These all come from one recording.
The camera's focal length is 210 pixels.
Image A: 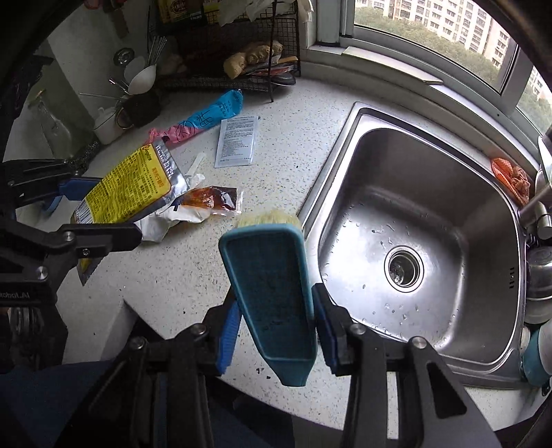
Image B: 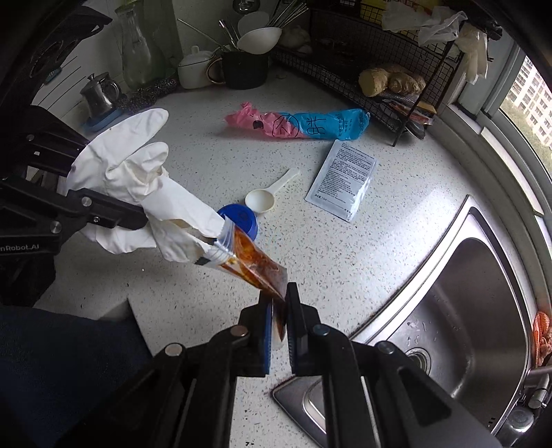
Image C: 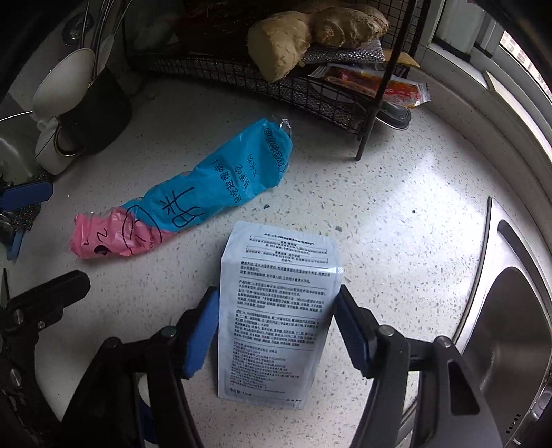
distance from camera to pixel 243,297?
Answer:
10.4 cm
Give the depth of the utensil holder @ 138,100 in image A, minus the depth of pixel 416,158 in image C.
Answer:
16.2 cm
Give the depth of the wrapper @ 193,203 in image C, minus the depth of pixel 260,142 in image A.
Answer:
-19.3 cm
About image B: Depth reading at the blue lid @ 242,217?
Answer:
19.8 cm
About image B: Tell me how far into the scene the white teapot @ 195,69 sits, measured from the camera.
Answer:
28.9 cm
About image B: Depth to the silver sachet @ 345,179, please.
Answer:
24.3 cm
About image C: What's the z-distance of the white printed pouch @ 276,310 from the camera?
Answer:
10.3 cm
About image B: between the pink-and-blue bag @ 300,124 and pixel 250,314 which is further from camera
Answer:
The pink-and-blue bag @ 300,124
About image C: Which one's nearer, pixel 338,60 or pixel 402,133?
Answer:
Pixel 338,60
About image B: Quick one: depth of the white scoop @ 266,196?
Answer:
23.1 cm
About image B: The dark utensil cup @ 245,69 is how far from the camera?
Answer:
29.7 cm
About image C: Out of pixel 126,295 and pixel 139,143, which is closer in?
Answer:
Pixel 126,295
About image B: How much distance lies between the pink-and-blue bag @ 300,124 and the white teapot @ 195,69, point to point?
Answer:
25.7 cm
